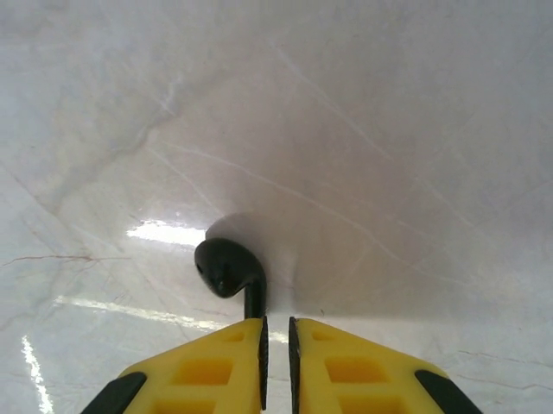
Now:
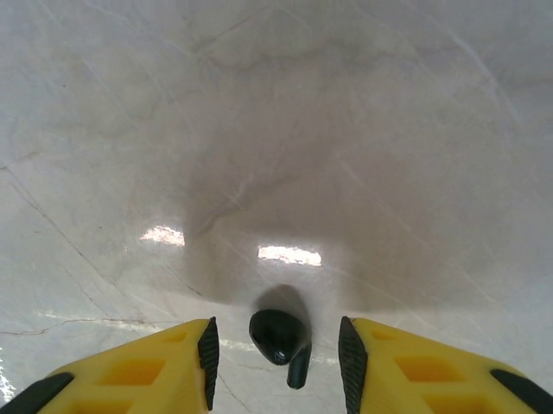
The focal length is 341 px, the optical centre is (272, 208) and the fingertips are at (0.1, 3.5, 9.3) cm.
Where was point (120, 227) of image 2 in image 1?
[52, 145]
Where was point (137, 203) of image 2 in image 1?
[66, 116]
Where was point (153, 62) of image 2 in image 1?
out of view
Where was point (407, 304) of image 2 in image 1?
[371, 232]
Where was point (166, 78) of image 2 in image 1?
out of view
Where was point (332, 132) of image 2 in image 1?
[262, 13]
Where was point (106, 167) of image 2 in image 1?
[28, 73]
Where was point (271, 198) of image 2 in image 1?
[205, 102]
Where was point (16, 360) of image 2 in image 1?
out of view
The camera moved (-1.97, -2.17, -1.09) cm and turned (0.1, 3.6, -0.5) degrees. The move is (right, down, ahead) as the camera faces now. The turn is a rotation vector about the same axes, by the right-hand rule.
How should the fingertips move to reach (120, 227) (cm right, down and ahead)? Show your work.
In image 1: (52, 145)
Lens distortion: small
Corrected for the turn = (52, 145) rotated by (-0.1, -3.6, 0.5) degrees = (21, 141)
Shift in x = 21 - 120 = -99 px
Pixels from centre = 21 - 272 = -251 px
Depth = (focal length · move right - pixels from centre · move ahead) / shift = (341 · (-1.97) - (-251) · (-1.09)) / (-99) = (-671.77 - 273.59) / (-99) = -945.36 / (-99) = 9.5 cm
Right of the camera = (x - centre x) · depth / focal length = (120 - 272) · 9.5 / 341 = -4.2 cm
Down from the camera = (y - centre y) · depth / focal length = (227 - 208) · 9.5 / 341 = 0.5 cm
Offset = (right, down, depth) - fingertips = (-4.2, 0.5, 9.5) - (0.1, 3.5, 9.3) = (-4.3, -3.0, 0.2) cm
Between the fingers? no
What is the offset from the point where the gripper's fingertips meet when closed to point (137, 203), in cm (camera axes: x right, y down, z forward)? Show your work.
In image 1: (66, 116)
Lens distortion: small
Corrected for the turn = (66, 116) rotated by (-0.1, -3.6, 0.5) degrees = (37, 111)
Shift in x = 37 - 137 = -100 px
Pixels from centre = 37 - 272 = -235 px
Depth = (focal length · move right - pixels from centre · move ahead) / shift = (341 · (-1.97) - (-235) · (-1.09)) / (-100) = (-671.77 - 256.15) / (-100) = -927.92 / (-100) = 9.3 cm
Right of the camera = (x - centre x) · depth / focal length = (137 - 272) · 9.3 / 341 = -3.7 cm
Down from the camera = (y - centre y) · depth / focal length = (203 - 208) · 9.3 / 341 = -0.1 cm
Offset = (right, down, depth) - fingertips = (-3.7, -0.1, 9.3) - (0.1, 3.5, 9.3) = (-3.8, -3.6, 0.0) cm
Between the fingers? no
